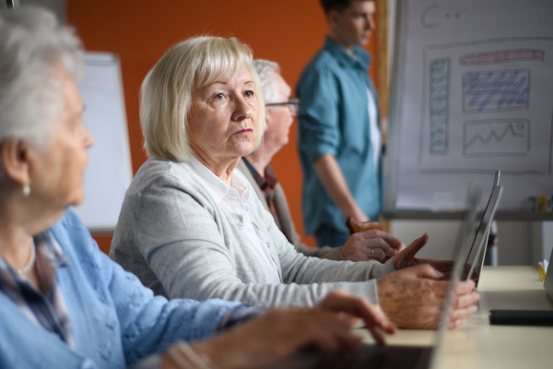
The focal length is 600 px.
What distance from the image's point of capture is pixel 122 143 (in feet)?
13.4

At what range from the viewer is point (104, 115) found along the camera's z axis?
4047 mm

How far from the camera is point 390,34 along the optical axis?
171 inches

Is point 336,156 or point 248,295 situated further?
point 336,156

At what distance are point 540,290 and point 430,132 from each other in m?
0.75

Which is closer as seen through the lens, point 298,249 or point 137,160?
point 298,249

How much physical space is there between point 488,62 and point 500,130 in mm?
239

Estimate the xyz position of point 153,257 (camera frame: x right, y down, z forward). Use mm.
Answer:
(-238, 142, 1167)

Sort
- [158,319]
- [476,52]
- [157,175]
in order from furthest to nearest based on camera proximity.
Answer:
[476,52], [157,175], [158,319]

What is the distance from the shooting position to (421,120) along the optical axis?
214cm

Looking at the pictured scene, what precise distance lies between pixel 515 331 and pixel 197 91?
867mm

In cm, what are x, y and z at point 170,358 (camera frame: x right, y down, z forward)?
(-11, 18, 62)

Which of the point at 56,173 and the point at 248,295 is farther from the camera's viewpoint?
the point at 248,295

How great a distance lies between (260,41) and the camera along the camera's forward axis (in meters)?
4.40

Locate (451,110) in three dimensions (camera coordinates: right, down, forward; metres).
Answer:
(0.61, -0.26, 2.11)

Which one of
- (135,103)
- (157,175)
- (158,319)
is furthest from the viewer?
(135,103)

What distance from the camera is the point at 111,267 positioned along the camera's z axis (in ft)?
3.27

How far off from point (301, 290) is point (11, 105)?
59 centimetres

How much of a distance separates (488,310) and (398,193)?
0.91 metres

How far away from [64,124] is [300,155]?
7.40 ft

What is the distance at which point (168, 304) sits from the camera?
1009 millimetres

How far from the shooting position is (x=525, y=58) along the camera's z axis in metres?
2.01

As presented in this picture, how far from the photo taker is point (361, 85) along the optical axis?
2973mm
